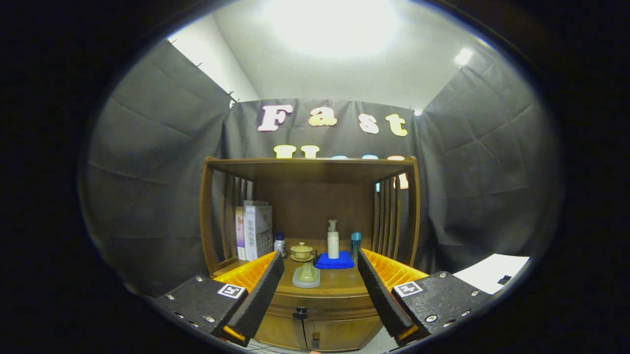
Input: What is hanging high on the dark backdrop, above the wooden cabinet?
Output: Colourful cut-out letters are hanging there.
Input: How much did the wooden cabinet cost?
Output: Can't tell from a photo.
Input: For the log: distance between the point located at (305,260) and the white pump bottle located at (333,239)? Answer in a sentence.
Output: A straight line from the point located at (305,260) to the white pump bottle located at (333,239) would be 0.138 metres long.
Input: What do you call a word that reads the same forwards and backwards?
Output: A palindrome.
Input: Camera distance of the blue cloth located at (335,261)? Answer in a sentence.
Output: Seen from the camera, the blue cloth located at (335,261) lies at a depth of 0.510 metres.
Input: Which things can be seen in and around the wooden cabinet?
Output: Bottles, a blue cloth, a small lidded pot, boxes, letters, gripper jaws.
